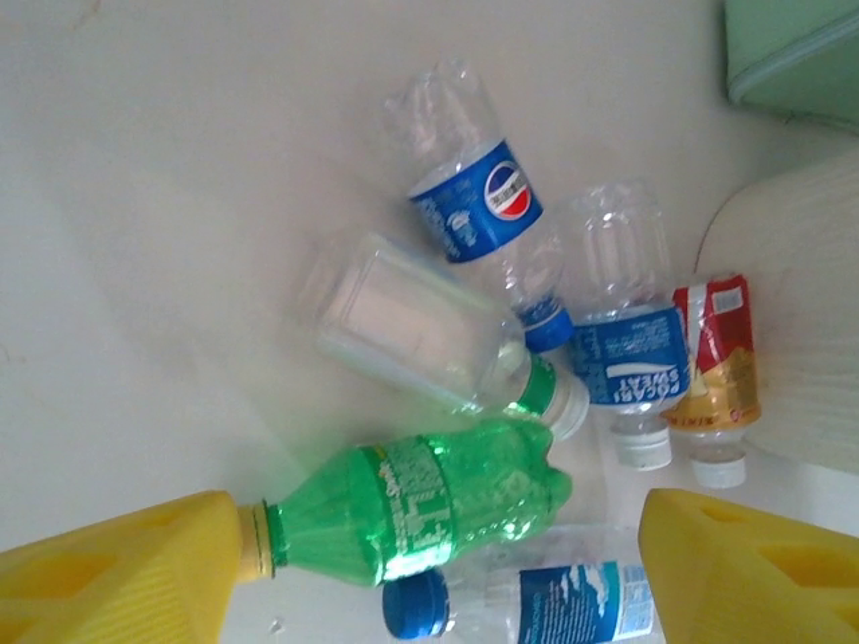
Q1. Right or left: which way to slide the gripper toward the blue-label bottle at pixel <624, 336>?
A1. Right

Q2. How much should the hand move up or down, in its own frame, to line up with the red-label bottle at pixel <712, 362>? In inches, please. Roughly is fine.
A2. Down 3 inches

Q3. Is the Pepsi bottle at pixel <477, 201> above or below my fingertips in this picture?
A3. Above

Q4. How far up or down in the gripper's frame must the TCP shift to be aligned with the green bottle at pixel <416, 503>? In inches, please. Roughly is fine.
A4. Down 4 inches

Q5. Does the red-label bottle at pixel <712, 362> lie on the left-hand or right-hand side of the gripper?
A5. Right

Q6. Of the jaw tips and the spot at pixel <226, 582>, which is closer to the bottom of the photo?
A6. The spot at pixel <226, 582>

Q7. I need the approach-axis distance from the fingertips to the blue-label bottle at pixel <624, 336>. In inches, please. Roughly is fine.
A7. About 7 inches

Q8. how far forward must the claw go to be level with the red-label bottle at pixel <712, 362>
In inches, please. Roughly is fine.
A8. About 8 inches

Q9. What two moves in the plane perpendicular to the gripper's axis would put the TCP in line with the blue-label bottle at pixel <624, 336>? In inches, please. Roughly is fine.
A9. Right 4 inches, then down 2 inches

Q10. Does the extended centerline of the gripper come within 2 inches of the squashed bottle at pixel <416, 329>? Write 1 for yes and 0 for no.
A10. 1

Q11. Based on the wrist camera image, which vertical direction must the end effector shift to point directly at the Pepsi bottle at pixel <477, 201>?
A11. Up

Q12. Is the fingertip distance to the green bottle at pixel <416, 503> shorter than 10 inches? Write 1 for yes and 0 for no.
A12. 1

